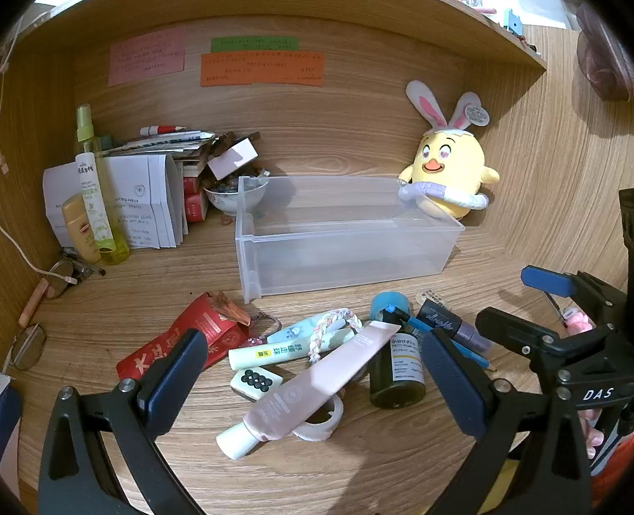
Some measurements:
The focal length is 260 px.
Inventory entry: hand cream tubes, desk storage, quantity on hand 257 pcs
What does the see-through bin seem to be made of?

Clear plastic

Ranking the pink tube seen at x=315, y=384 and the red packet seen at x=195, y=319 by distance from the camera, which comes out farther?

red packet

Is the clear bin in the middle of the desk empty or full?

The clear bin is empty.

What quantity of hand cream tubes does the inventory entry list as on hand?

The entry lists 257 pcs on hand.

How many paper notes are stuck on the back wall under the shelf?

Three notes

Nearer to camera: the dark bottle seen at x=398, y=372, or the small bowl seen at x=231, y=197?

dark bottle

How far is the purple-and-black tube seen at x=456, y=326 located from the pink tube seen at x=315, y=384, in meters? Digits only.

0.15

